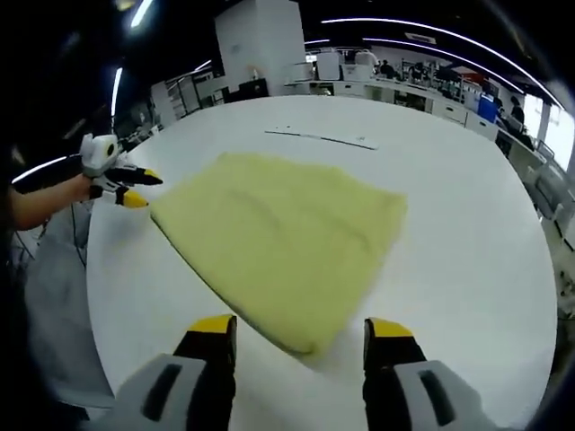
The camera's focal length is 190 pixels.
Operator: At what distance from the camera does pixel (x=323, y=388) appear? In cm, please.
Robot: 10.2 cm
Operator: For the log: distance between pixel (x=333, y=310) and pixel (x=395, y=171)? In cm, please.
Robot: 24.1 cm
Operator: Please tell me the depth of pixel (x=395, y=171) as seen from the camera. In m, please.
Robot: 0.267 m
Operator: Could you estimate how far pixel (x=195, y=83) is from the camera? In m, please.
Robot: 3.843 m
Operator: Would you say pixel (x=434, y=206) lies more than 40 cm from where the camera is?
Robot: Nope
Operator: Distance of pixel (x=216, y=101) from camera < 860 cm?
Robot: Yep
